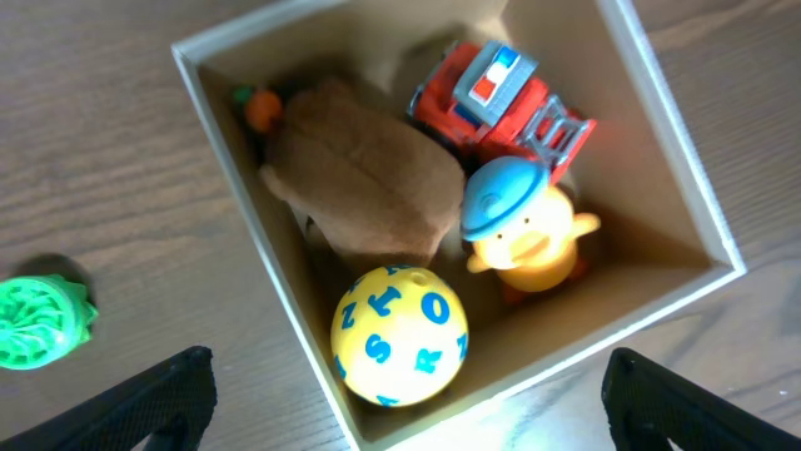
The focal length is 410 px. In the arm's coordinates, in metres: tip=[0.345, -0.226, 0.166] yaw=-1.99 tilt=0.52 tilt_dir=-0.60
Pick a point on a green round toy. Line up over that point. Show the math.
Green round toy: at (48, 315)
Where the gripper would land: (382, 316)
Offset right in the image ≈ -0.184 m
Offset up in the image ≈ -0.011 m
Image right, in the arm's axes = (cos(yaw), sin(yaw)) = (cos(-1.99), sin(-1.99)) = (-0.407, -0.913)
Image up, in the arm's axes = (-sin(yaw), cos(yaw)) = (0.913, -0.407)
Move = offset right · image right + offset up · image up = -0.184 · (-0.407, -0.913) + (-0.011) · (0.913, -0.407) = (0.065, 0.172) m
Target = tip + move = (0.345, -0.226) + (0.065, 0.172) = (0.410, -0.054) m
Length of the move = √(0.065² + 0.172²) = 0.184 m
Lined up before the move (within 0.02 m)? 0.184 ≥ 0.02, so no
